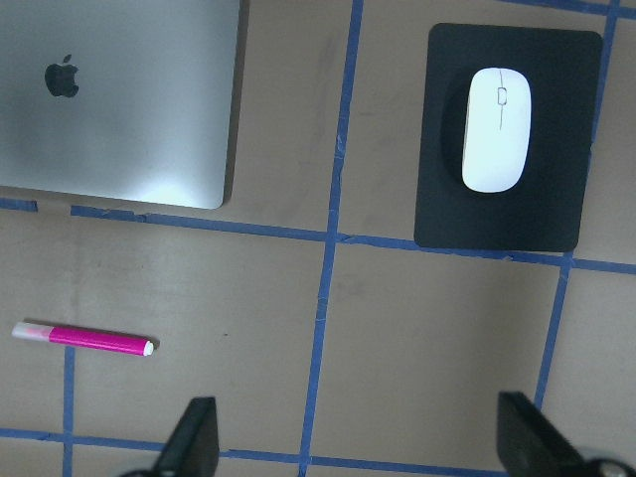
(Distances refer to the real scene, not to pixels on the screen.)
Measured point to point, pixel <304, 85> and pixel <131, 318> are 0.284 metres apart.
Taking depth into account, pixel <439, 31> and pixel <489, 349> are 0.318 metres apart.
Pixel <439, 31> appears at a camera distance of 0.424 metres.
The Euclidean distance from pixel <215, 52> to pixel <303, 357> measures 0.306 metres.
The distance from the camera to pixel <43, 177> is 0.426 metres.
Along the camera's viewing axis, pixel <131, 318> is 0.459 metres out.
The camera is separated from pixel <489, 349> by 0.475 metres.
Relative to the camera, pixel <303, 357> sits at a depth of 0.471 metres.
